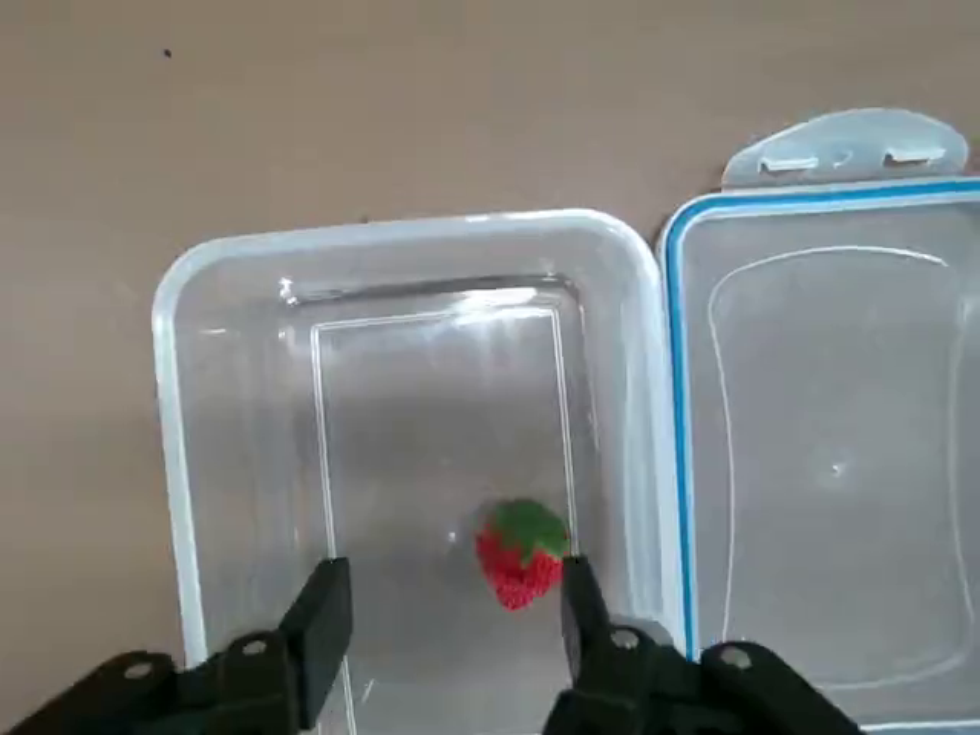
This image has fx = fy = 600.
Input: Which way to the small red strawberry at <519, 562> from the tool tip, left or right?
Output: right
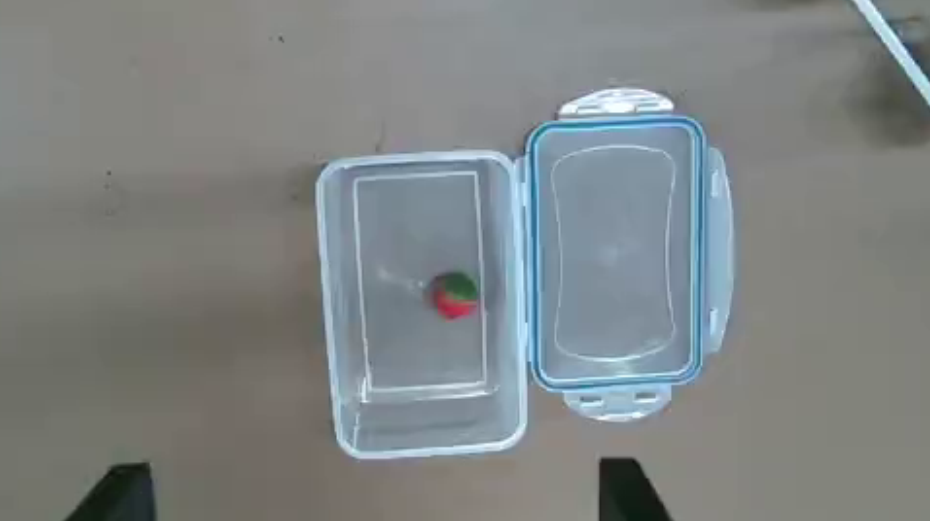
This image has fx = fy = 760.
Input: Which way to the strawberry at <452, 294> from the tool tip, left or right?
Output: right
